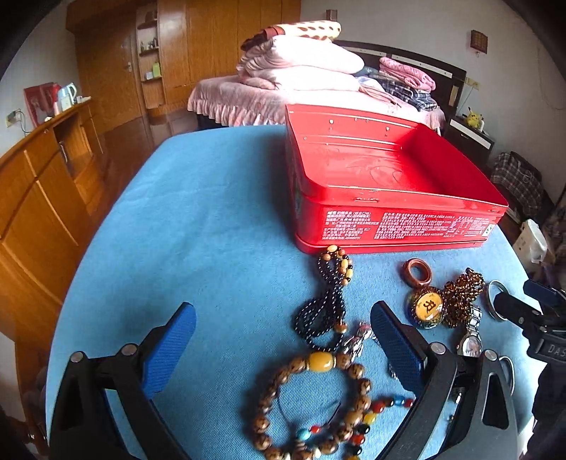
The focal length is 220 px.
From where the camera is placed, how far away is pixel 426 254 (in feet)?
0.59

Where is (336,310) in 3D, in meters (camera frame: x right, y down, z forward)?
(0.036, 0.046, 0.137)

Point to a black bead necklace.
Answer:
[324, 308]

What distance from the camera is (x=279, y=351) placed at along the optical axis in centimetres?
12.6

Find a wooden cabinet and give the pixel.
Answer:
(42, 198)

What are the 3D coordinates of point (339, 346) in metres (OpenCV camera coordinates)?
(0.036, 0.069, 0.127)

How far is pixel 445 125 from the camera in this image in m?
1.41

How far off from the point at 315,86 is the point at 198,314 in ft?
3.94

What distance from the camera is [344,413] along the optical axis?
97 mm

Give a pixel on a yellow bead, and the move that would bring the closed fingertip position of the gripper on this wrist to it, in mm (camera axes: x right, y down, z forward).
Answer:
(321, 362), offset (23, 37, -17)

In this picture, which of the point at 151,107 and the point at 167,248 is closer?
the point at 167,248

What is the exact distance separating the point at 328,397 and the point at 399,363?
5.9cm

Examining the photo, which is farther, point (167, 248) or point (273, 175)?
point (273, 175)

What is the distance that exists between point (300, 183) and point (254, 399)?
144mm

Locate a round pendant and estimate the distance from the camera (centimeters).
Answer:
(430, 306), 13.5 centimeters

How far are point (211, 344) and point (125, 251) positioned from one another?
132 millimetres

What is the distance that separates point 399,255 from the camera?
17.8 centimetres

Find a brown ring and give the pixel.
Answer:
(417, 272)

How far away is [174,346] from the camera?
79 mm

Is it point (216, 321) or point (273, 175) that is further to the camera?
point (273, 175)

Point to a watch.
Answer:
(471, 340)

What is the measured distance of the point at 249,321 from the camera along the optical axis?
14.0 cm

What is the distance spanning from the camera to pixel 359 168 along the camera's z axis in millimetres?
276
